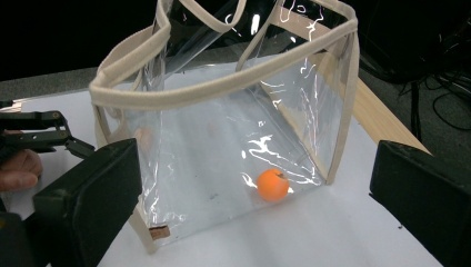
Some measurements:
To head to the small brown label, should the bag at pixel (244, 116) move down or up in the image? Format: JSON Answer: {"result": "down"}
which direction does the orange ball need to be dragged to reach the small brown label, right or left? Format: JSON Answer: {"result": "left"}
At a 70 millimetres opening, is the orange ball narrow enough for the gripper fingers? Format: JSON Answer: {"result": true}
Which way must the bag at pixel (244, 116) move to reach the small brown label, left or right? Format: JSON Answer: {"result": "left"}
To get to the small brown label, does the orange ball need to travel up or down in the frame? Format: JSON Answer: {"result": "down"}
